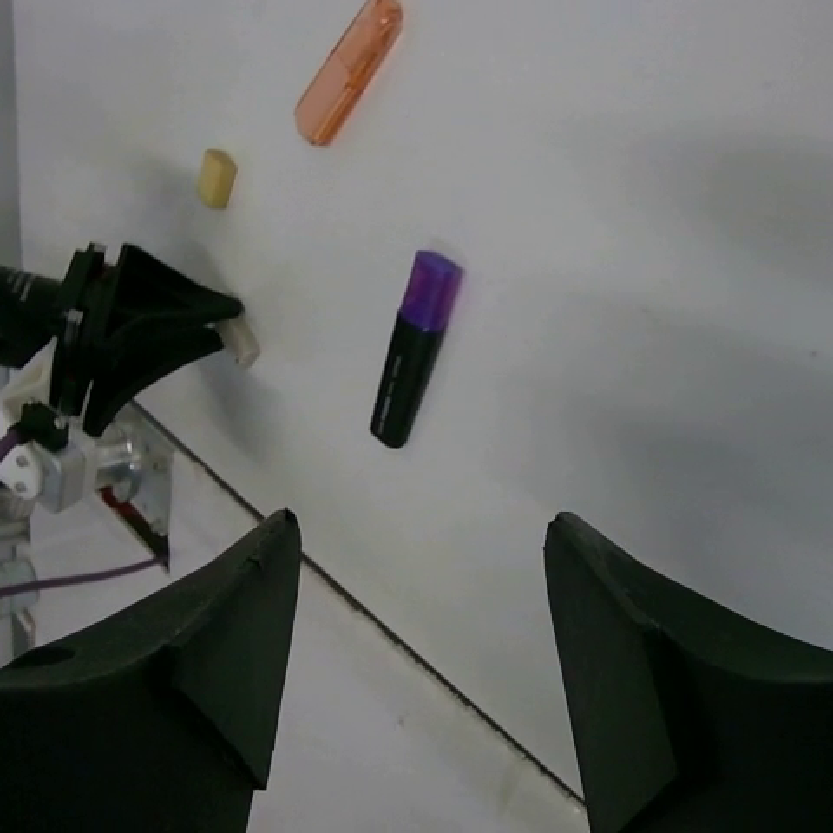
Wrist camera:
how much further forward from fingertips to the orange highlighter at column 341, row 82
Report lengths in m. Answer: About 0.279 m, forward only.
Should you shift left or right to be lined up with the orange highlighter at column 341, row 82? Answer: Confirmed: left.
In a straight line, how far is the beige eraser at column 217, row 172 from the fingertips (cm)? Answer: I'd put it at 37.1 cm.
